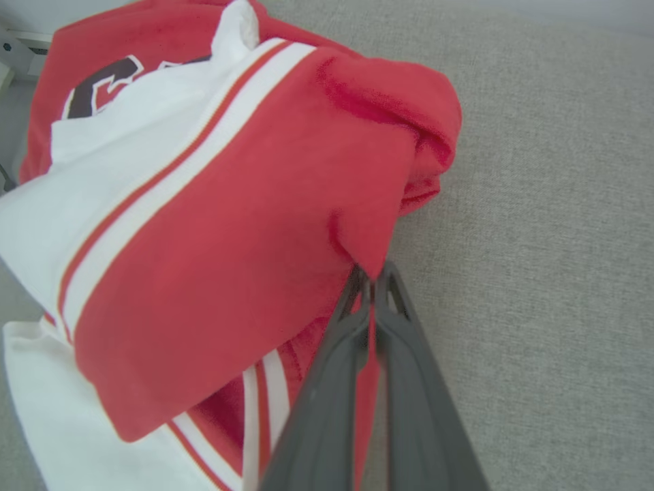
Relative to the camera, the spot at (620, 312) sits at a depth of 0.120 meters.
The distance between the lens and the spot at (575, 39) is 0.158 meters.
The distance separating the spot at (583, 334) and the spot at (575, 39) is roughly 0.154 meters.
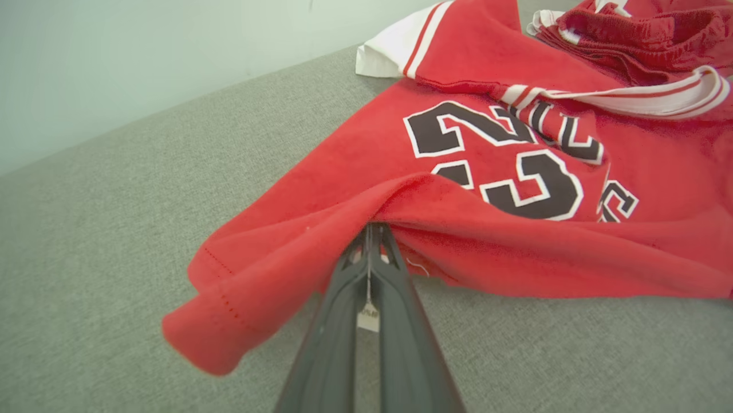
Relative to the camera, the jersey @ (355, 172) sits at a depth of 0.159 meters.
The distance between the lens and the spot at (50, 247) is 0.164 meters.
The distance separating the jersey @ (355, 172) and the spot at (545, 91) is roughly 0.122 meters.
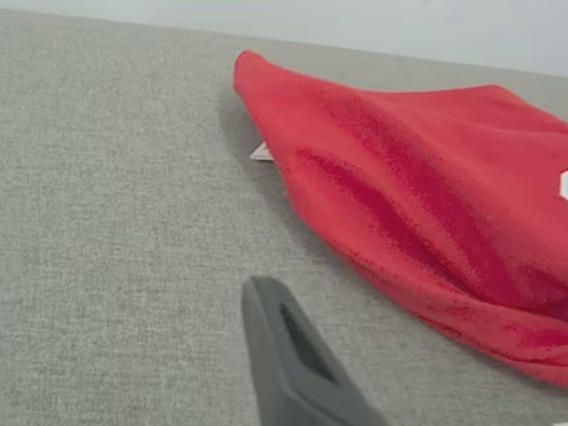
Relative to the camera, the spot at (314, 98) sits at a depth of 0.275 meters.
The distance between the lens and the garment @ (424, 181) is 0.253 meters.
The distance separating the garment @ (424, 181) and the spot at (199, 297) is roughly 0.093 meters.
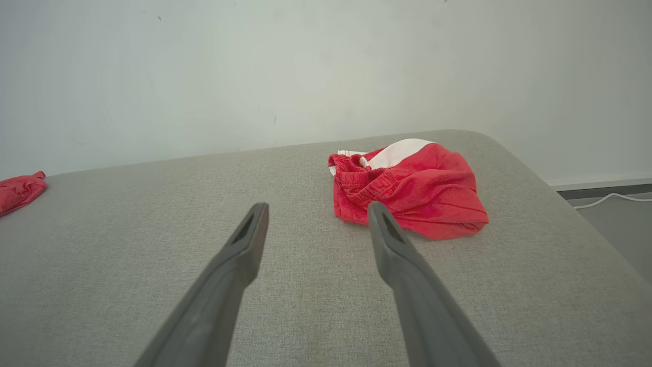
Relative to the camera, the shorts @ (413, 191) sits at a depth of 0.242 meters.
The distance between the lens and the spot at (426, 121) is 0.596 meters.
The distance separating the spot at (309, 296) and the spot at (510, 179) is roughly 0.308 meters.
